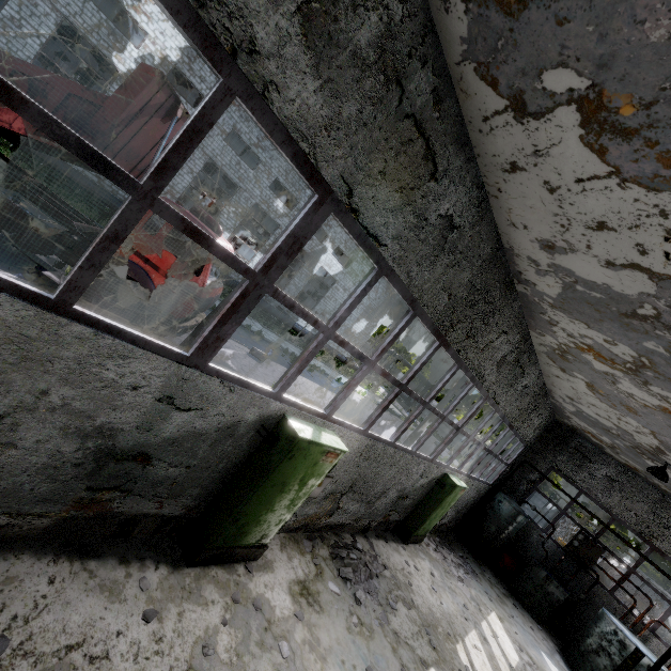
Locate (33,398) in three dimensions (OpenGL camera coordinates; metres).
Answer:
(-2.72, -0.56, -3.06)

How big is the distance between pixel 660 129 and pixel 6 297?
5.30m

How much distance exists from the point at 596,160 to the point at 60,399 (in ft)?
18.6

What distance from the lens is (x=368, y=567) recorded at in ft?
25.3

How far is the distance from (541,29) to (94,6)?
979 inches

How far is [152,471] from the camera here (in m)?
4.24

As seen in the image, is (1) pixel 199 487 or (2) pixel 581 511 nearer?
(1) pixel 199 487

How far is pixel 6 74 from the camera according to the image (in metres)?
7.29

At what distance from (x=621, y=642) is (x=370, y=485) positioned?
10.9 m

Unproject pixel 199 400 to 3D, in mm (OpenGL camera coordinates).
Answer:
(-1632, -777, -4083)

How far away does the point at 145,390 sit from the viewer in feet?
11.9

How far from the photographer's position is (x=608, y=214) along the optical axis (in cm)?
384

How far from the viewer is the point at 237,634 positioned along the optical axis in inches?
179

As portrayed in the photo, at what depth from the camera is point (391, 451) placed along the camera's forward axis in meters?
7.80

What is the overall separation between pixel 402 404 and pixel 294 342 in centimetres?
2634

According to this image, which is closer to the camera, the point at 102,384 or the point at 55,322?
the point at 55,322

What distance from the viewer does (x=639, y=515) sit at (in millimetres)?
13385

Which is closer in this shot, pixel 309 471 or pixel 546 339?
pixel 309 471

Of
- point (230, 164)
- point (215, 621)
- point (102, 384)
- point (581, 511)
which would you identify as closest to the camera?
point (102, 384)

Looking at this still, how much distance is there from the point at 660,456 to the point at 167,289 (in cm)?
1431

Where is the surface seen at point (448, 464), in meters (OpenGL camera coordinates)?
(3.52, -4.03, -10.69)

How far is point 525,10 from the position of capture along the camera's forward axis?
2.72 metres

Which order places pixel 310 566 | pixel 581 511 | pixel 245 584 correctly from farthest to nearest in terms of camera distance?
pixel 581 511 → pixel 310 566 → pixel 245 584
